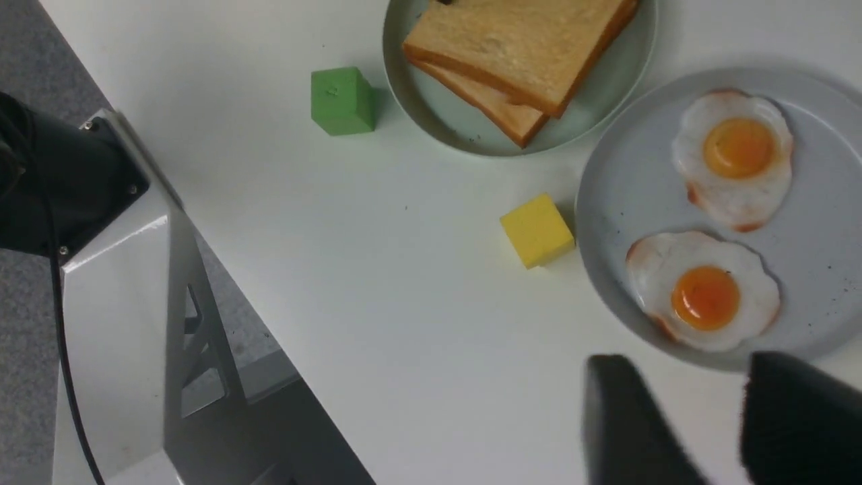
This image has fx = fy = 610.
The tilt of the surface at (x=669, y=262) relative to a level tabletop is 3 deg.
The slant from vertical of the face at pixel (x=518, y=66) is 79 deg.
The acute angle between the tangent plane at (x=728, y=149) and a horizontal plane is 3 deg.
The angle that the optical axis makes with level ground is 72 deg.
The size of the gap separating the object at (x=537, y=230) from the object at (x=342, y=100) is 125 millimetres.
